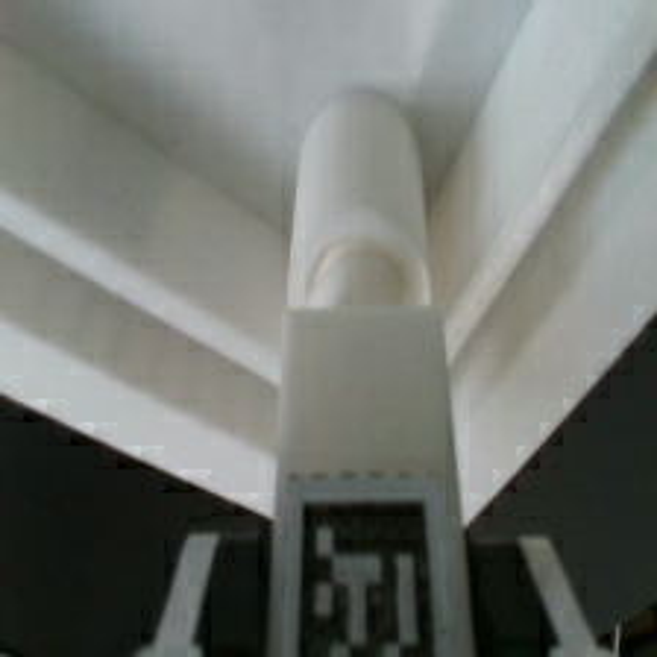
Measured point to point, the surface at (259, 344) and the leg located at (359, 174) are 4 cm apart.
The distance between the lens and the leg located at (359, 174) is 11 cm.
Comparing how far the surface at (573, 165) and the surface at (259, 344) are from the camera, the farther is the surface at (259, 344).
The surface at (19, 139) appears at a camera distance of 11 cm.
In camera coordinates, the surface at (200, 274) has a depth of 12 cm.
